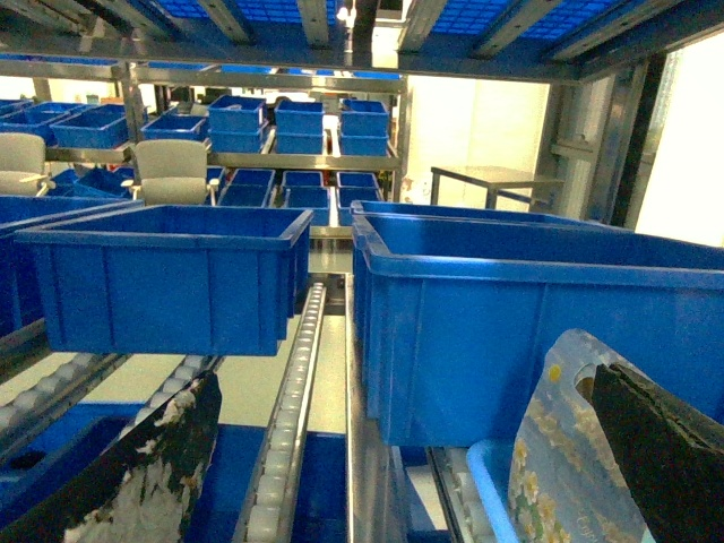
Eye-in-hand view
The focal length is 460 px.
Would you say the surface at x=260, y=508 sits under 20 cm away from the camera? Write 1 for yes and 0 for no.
0
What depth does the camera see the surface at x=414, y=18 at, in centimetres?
Approx. 72.2 cm.
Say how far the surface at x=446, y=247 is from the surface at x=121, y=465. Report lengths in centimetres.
Approx. 66.4 cm.
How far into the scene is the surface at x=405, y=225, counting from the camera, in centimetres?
Approx. 69.1 cm.
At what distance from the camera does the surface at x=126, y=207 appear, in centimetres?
Approx. 92.9 cm.
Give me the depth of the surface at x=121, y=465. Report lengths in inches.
Approx. 2.7 in.
